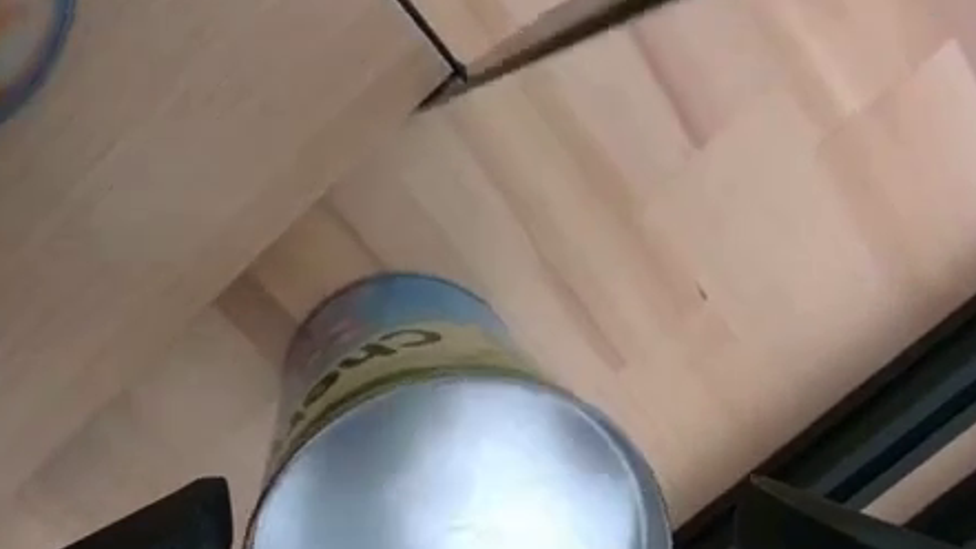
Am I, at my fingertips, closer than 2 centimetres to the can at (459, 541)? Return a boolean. true
